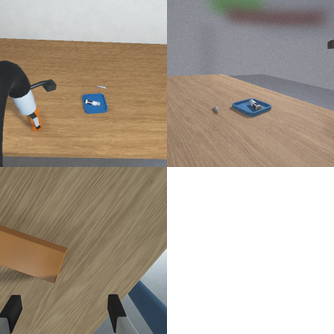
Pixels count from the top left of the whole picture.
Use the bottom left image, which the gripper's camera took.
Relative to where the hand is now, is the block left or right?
left

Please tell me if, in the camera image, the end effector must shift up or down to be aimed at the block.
up

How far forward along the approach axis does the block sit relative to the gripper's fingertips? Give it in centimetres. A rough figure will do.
6

